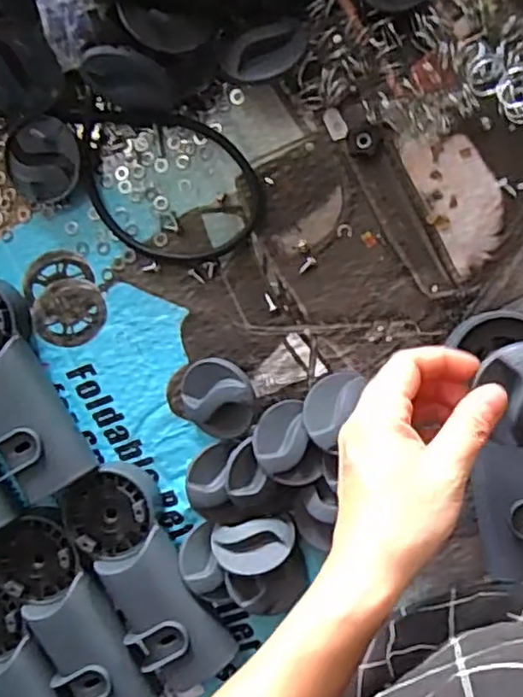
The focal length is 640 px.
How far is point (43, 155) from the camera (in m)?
0.43
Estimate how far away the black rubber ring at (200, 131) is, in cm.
43.6
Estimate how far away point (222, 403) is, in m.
0.43
